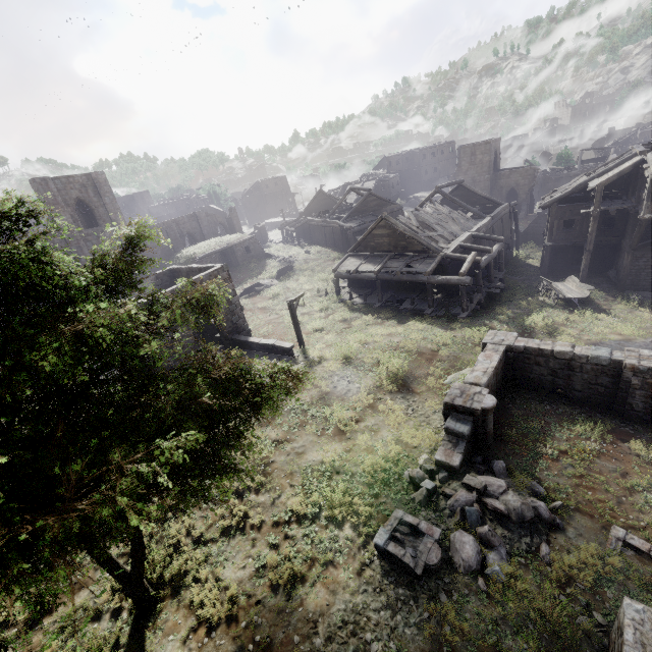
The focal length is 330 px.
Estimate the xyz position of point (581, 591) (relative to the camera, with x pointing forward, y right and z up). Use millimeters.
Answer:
(7926, 6204, -6452)

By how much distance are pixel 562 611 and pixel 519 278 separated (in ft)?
88.9

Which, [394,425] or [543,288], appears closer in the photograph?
[394,425]

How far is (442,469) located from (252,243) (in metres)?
33.4

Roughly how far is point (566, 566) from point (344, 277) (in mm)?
22584

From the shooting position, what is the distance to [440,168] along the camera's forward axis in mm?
63938

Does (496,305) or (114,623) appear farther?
(496,305)

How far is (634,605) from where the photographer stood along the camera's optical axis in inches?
242

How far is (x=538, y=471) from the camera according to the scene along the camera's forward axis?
36.1 feet

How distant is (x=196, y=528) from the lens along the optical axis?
34.6 feet

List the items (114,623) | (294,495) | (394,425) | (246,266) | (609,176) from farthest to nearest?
(246,266)
(609,176)
(394,425)
(294,495)
(114,623)

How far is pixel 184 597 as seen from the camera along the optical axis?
28.5 feet

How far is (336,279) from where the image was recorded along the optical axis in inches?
1132

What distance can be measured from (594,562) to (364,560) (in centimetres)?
585

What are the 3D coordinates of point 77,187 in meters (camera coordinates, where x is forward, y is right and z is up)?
(31.03, -23.61, 13.14)

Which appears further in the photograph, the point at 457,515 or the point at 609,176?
the point at 609,176

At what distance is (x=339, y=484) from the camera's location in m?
11.2

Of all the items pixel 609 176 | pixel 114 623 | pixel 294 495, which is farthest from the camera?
pixel 609 176

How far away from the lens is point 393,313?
2519cm

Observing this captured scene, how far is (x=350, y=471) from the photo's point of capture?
11945 mm

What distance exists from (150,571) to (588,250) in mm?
30756

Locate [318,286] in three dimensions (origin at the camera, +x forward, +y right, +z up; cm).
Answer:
(3177, -74, 382)

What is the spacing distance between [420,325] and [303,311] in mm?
10245
